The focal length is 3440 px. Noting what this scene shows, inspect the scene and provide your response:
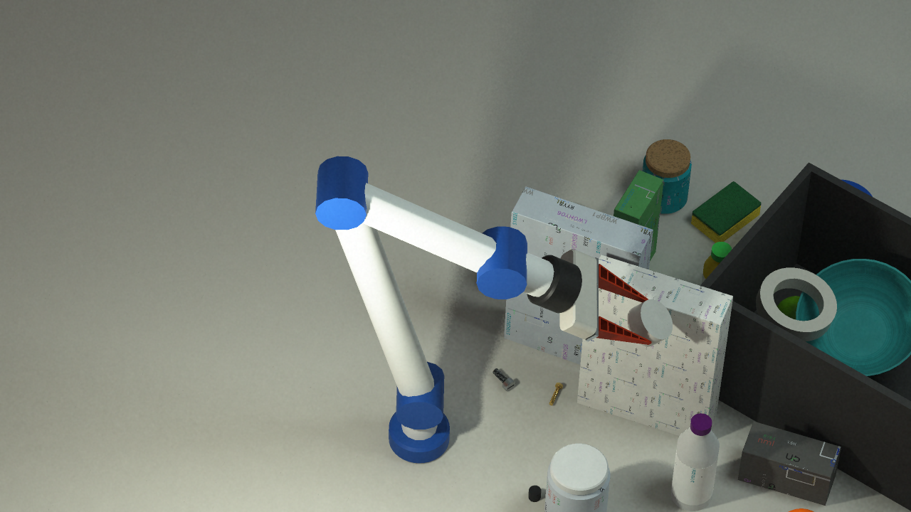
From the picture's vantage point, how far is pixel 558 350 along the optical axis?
201.24 inches

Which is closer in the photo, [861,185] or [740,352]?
[740,352]

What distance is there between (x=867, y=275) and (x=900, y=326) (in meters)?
0.089

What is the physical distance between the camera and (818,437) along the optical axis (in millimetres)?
4987

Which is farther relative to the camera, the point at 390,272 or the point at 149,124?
the point at 149,124

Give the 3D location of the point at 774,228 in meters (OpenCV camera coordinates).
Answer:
(0.470, -0.040, 5.062)

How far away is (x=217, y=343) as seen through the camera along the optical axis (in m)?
5.124

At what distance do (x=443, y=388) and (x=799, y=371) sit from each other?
1.674 feet

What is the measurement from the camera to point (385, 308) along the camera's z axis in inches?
186.64

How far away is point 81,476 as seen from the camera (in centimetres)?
496.6

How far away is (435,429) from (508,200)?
486mm

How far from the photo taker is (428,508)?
494.6cm

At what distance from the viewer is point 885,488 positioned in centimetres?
496.6

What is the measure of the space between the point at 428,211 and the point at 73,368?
2.457ft

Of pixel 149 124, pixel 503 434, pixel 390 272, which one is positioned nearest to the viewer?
pixel 390 272

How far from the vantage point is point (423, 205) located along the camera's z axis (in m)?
5.304

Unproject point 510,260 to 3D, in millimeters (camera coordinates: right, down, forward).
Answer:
(74, 6, 4612)

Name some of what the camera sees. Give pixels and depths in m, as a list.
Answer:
- jar [672,171]: 5.226 m
- bottle [695,465]: 4.866 m
